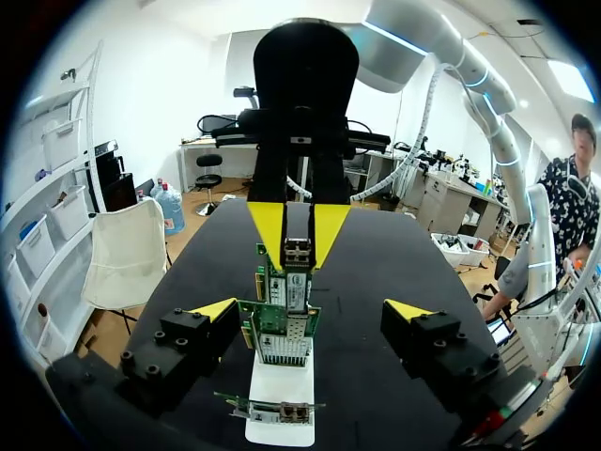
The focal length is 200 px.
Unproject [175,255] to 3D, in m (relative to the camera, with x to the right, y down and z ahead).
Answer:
(-1.161, 0.217, 1.411)

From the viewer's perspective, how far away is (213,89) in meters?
2.273

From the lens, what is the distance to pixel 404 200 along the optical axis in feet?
7.834

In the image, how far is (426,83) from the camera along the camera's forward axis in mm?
2037

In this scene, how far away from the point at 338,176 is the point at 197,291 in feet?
1.028

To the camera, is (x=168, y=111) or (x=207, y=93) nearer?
(x=168, y=111)

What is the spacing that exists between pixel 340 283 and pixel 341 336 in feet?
0.388

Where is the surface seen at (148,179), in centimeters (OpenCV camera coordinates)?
(-190.0, -59.1, 170.6)

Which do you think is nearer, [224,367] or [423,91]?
[224,367]

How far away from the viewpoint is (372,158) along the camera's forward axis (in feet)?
8.131

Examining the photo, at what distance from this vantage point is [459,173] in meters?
2.237

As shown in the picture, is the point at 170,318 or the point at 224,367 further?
the point at 224,367

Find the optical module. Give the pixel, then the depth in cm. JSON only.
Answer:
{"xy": [298, 252], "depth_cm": 13.3}

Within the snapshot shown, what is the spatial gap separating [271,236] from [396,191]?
274.9cm

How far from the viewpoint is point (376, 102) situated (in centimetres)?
238.3

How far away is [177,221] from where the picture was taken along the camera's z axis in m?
1.626

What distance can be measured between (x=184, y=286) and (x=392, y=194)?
261.3 centimetres

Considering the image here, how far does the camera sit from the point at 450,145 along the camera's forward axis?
95.00 inches
